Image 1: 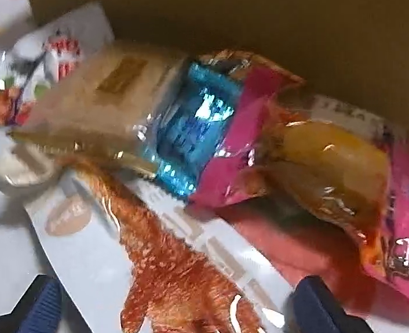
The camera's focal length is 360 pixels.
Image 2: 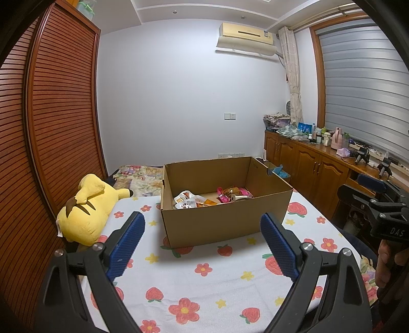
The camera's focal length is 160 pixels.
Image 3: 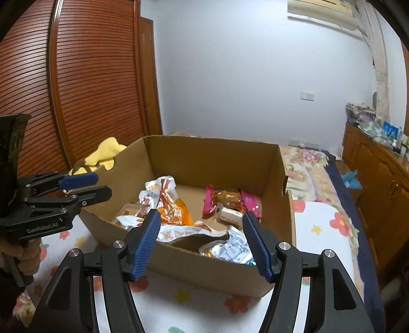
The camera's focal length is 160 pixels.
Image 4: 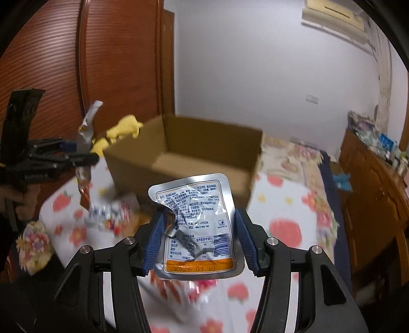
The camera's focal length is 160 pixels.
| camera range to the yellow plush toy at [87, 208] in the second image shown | 523 mm |
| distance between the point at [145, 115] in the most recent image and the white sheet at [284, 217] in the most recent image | 1225 mm |
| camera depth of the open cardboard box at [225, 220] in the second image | 310 mm |
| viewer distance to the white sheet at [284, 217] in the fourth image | 291 mm |
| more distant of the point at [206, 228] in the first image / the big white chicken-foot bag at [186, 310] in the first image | the point at [206, 228] in the first image |
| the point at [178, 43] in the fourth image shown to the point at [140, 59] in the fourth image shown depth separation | 806 mm |
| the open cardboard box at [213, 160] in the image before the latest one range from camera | 339 mm |
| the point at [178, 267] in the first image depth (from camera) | 112 mm |
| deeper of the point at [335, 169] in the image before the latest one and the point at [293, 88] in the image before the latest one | the point at [293, 88] in the image before the latest one |
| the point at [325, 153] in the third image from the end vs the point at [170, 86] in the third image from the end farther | the point at [170, 86] in the third image from the end |
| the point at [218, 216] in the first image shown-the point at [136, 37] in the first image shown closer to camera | the point at [218, 216] in the first image shown |
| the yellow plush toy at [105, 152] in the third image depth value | 656 mm |
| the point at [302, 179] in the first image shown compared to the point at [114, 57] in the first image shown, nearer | the point at [302, 179] in the first image shown |
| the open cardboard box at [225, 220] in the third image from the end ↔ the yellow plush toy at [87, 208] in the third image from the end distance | 584 mm |
